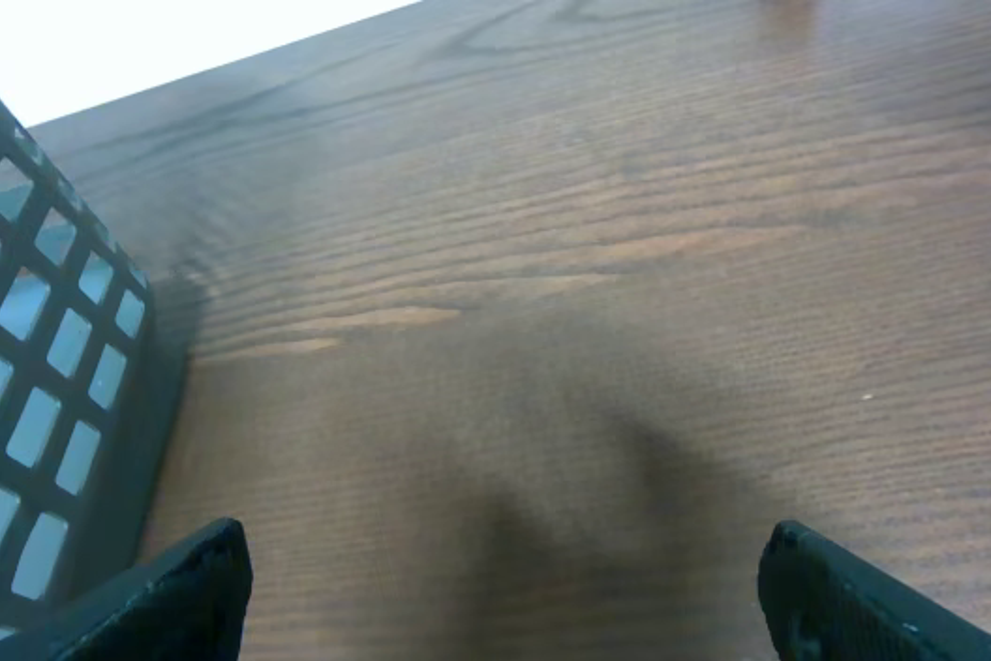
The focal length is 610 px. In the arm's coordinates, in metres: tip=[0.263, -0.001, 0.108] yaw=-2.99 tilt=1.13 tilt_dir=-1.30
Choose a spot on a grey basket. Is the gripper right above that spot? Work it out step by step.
Grey basket: pixel (38, 372)
Going straight down, the gripper lands: below the image
Gap right in the image ≈ -0.171 m
Gap up in the image ≈ 0.084 m
Image right, in the arm's axes = (cos(yaw), sin(yaw)) = (cos(-2.99), sin(-2.99)) = (-0.989, -0.151)
Image up, in the arm's axes = (-sin(yaw), cos(yaw)) = (0.151, -0.989)
Move = gap right × image right + gap up × image up = -0.171 × (-0.989, -0.151) + 0.084 × (0.151, -0.989) = (0.182, -0.057) m
Goal = tip + move = (0.263, -0.001) + (0.182, -0.057) = (0.445, -0.058) m
Length of the move = √(0.182² + (-0.057)²) = 0.191 m
Lined up (within 0.02 m)? 0.191 ≥ 0.02, so no
